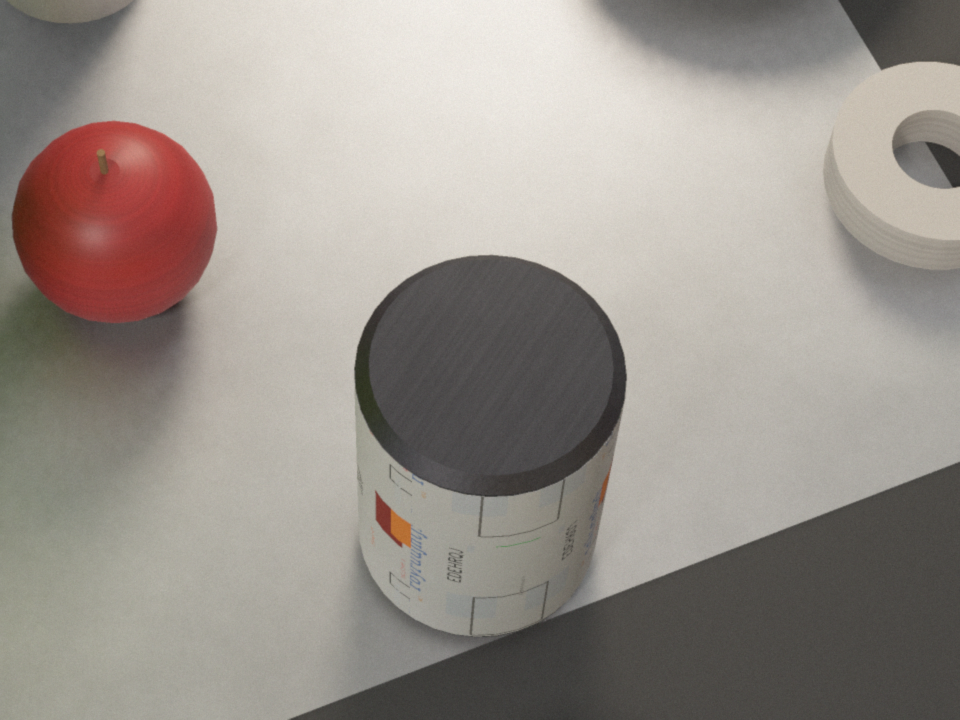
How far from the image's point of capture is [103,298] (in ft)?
2.256

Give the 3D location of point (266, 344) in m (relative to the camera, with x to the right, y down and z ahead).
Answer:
(-0.070, -0.005, 0.723)

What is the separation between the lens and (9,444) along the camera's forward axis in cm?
70.2

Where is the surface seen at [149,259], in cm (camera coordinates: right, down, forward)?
(-10.2, -3.1, 68.3)

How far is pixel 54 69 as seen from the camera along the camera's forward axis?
2.532 ft

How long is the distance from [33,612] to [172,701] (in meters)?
0.052

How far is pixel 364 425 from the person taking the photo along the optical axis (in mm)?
596

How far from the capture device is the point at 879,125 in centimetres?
75.0

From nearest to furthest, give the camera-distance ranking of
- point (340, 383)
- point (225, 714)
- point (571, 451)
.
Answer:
point (571, 451)
point (225, 714)
point (340, 383)

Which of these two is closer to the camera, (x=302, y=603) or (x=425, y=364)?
(x=425, y=364)

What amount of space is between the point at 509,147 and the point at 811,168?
4.10 inches

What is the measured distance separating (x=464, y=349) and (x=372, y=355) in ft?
0.082

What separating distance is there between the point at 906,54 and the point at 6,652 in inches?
14.72

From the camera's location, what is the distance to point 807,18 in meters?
0.794

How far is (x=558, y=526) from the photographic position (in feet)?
2.017

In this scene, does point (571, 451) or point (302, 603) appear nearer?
point (571, 451)

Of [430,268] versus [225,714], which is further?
[225,714]

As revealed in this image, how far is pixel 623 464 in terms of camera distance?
707 millimetres

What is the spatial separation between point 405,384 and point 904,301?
0.219 m

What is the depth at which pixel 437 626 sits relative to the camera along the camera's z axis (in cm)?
67.0

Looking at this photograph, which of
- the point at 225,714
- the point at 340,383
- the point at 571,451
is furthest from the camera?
the point at 340,383

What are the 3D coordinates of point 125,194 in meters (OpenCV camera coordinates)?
(-0.109, -0.051, 0.680)

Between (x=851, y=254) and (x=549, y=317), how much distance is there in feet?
0.588
